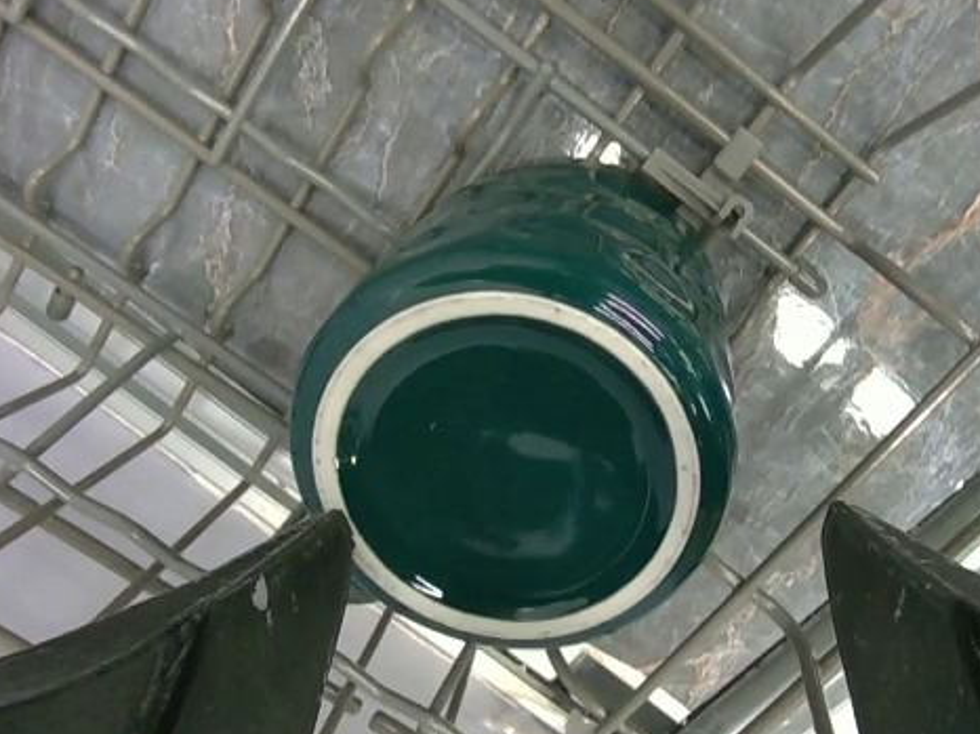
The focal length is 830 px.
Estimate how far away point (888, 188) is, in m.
0.214
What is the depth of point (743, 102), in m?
0.209
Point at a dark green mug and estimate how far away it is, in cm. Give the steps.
Location: (512, 415)
Endpoints: (290, 426), (730, 388)
Apparent size = sqrt((730 - 290)**2 + (426 - 388)**2) = 442 px
True size ~ 7.7 cm
Depth = focal length * true size / apparent size = 830 * 7.7 / 442 = 14.5 cm
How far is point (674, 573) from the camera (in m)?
0.150
